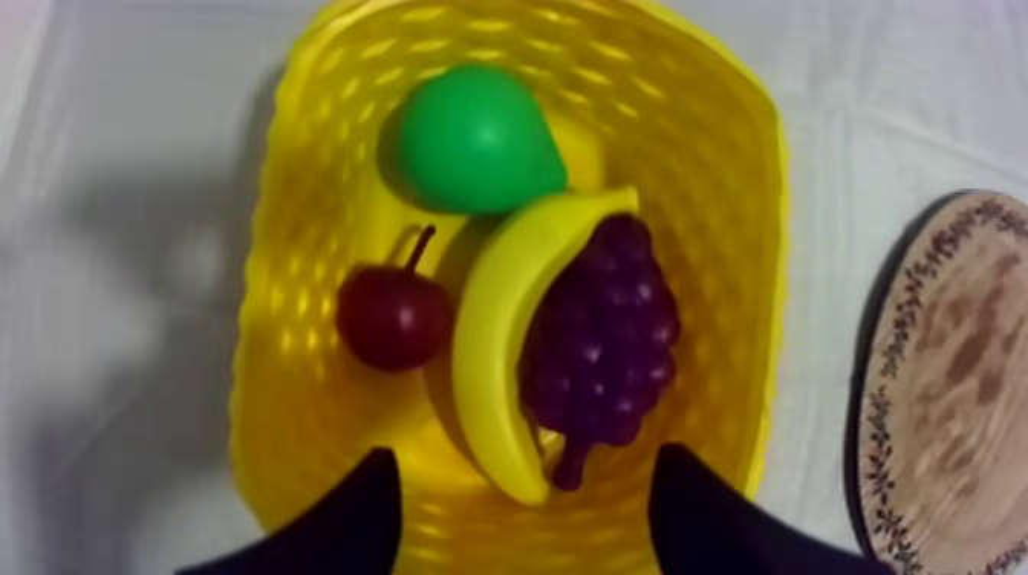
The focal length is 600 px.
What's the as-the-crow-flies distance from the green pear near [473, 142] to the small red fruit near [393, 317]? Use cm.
~8.3 cm
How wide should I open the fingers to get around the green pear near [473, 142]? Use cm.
~7.2 cm
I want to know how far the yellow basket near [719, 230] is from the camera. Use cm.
~24.2 cm
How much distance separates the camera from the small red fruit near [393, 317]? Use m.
~0.254 m
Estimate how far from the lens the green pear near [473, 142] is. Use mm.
~250 mm
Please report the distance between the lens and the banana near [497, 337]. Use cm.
~25.7 cm
